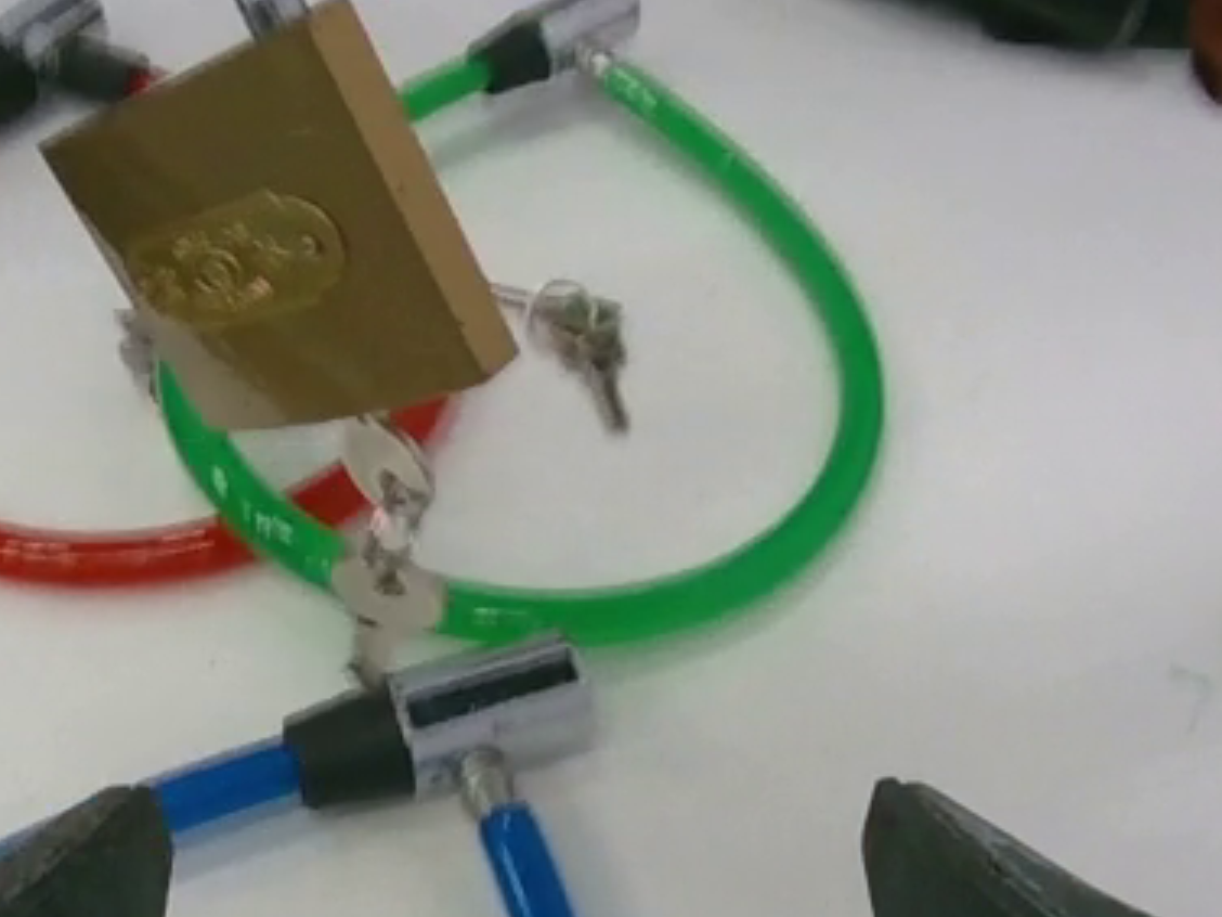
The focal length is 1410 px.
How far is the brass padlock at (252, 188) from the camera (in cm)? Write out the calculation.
Real size ≈ 5.0 cm
Opposite edges: (192, 68), (364, 411)
Size in pixels = √((364 - 192)² + (411 - 68)²) = 384 px
Depth = focal length × real size / size in pixels = 1410 × 5.0 / 384 = 18.4 cm
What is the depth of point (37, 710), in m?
0.300
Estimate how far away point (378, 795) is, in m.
0.277
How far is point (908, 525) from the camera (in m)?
0.343
